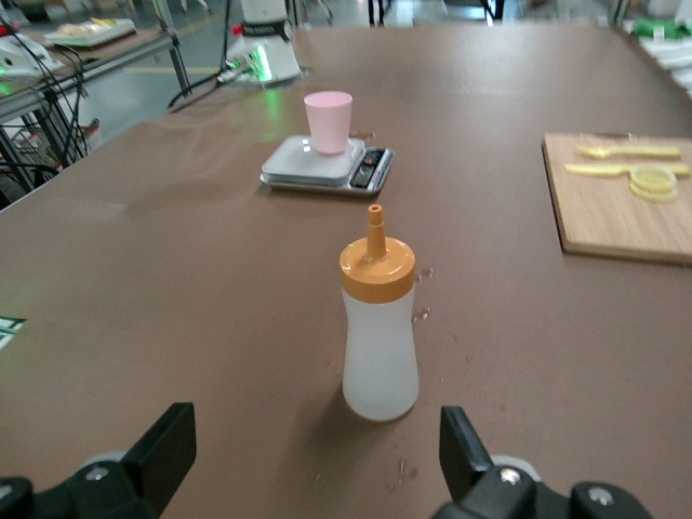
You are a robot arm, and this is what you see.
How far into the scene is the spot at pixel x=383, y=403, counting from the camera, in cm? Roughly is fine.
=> About 36 cm
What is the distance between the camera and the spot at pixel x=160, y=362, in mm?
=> About 432 mm
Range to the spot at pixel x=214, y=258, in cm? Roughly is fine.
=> About 56 cm
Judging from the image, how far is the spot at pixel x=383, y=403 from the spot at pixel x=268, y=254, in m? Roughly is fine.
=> About 0.28 m
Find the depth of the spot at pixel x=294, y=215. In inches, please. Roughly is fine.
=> About 25 in
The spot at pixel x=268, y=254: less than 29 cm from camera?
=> No
